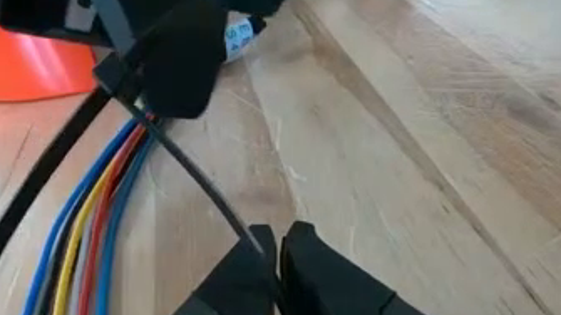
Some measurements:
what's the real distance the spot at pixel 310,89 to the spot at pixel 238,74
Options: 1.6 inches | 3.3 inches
1.6 inches
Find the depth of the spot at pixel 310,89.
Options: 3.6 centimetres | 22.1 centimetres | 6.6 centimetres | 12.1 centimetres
22.1 centimetres
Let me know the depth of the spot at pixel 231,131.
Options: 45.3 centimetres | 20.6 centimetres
20.6 centimetres
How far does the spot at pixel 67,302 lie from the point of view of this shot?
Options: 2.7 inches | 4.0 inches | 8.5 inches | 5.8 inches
5.8 inches
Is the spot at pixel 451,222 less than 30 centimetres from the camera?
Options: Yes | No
Yes
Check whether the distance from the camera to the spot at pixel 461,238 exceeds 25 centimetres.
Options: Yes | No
No
